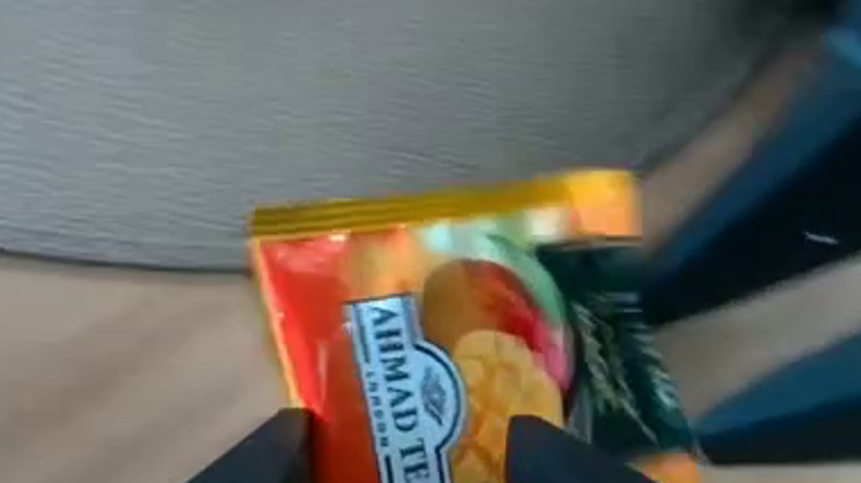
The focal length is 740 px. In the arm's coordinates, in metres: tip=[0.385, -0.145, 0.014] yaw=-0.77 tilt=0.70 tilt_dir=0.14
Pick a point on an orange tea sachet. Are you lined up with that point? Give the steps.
Orange tea sachet: at (454, 295)
Going straight down, the gripper lands at: (417, 451)
Gap right in the image: about 0.007 m
Gap up in the image: about 0.025 m
Image right, in the arm's axes = (cos(yaw), sin(yaw)) = (cos(-0.77), sin(-0.77)) = (0.718, -0.696)
Image up, in the arm's axes = (-sin(yaw), cos(yaw)) = (0.696, 0.718)
Move = gap right * image right + gap up * image up = 0.007 * (0.718, -0.696) + 0.025 * (0.696, 0.718) = (0.022, 0.013) m
Goal = tip + move = (0.385, -0.145) + (0.022, 0.013) = (0.407, -0.132) m
Length of the move = sqrt(0.022^2 + 0.013^2) = 0.026 m
Lined up (within 0.02 m)? 0.026 >= 0.02, so no
